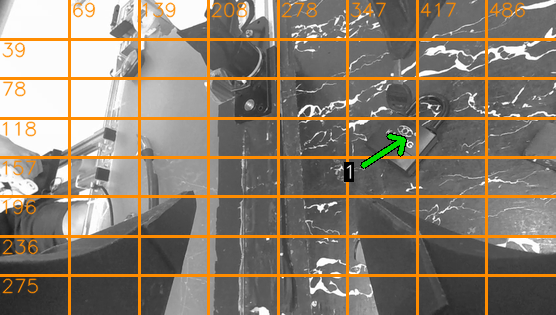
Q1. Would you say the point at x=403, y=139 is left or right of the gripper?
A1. right

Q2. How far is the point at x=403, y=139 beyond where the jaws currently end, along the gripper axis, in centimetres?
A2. 11.9 cm

